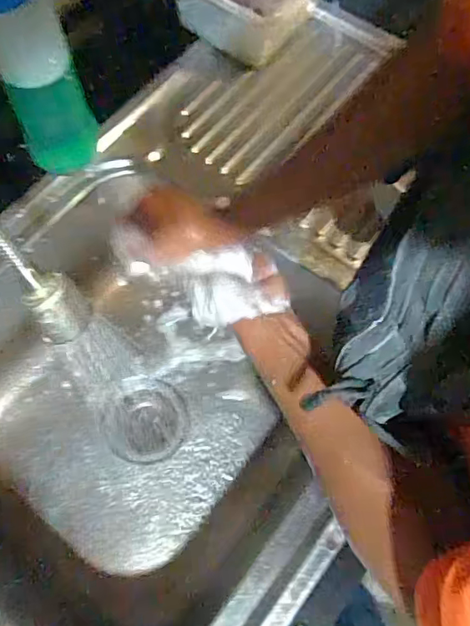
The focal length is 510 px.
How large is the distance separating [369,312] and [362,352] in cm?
3.6

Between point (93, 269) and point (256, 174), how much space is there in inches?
10.74

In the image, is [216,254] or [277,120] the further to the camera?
[277,120]

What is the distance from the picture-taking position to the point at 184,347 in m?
0.74

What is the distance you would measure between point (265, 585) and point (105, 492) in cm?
27.7

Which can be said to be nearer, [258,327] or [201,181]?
[258,327]

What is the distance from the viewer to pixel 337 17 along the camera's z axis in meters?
0.75

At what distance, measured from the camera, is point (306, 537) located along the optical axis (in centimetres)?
46.6

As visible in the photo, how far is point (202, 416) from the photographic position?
2.311 ft

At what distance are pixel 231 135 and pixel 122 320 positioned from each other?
29.7 centimetres

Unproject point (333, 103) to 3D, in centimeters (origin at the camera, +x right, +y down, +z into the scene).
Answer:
(12.3, -27.1, 68.3)

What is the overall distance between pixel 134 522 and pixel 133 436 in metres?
0.11

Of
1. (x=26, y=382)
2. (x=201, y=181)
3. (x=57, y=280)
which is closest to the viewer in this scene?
(x=57, y=280)

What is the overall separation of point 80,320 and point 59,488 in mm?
333

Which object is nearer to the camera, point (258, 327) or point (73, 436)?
point (258, 327)

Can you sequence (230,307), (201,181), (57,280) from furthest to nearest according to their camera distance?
(201,181) → (230,307) → (57,280)

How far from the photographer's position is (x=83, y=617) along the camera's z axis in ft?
1.58

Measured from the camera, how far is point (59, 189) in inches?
23.53

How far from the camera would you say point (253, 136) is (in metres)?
0.66

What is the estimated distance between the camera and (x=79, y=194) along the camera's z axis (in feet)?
1.98

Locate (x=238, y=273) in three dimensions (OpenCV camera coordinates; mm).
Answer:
(1, -36, 477)

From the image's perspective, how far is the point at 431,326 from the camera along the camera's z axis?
0.33 m

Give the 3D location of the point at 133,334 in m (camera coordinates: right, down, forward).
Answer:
(-0.151, 0.032, 0.736)
